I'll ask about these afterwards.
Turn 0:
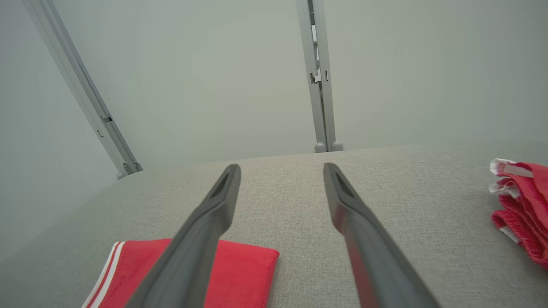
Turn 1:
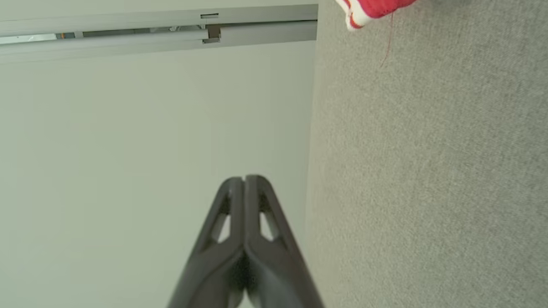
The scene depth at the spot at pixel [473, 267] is 22.8 cm.
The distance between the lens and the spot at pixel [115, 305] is 110.7 cm.
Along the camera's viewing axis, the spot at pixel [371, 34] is 31.7 cm out.
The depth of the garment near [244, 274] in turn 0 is 21.8 cm.
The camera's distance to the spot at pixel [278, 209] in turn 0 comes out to 32.8 cm.
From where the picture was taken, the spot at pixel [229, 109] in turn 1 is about 85.6 cm away.
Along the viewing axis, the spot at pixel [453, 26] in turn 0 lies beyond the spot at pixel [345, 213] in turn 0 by 47.9 cm.
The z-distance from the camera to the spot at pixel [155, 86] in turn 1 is 80.4 cm.
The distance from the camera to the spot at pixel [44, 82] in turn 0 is 74.8 cm.
